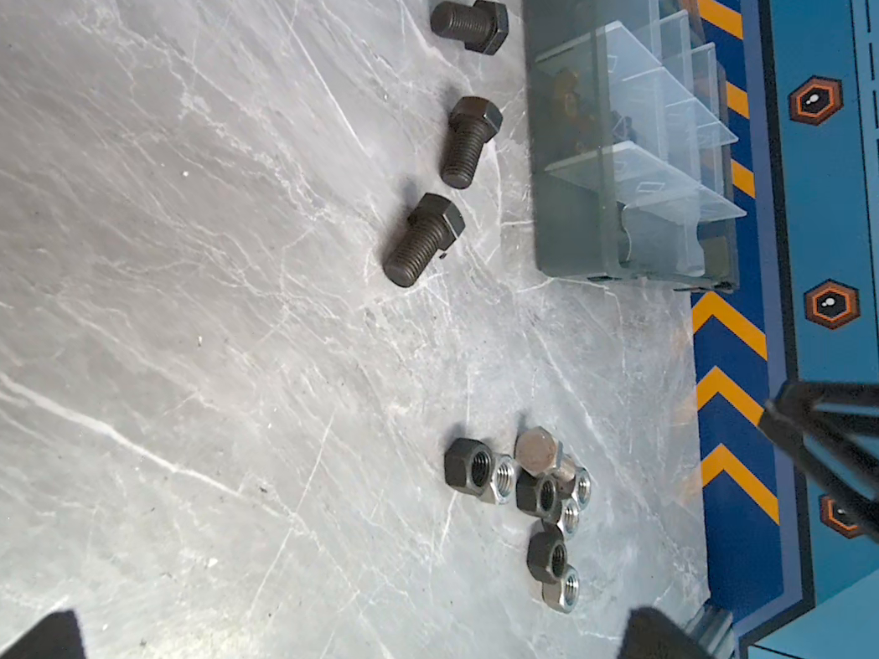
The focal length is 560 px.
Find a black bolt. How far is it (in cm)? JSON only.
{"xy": [433, 221], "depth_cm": 25.5}
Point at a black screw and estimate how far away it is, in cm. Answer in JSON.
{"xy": [478, 26], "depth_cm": 29.3}
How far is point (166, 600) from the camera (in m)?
0.178
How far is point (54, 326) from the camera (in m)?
0.159
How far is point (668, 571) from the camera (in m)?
0.503
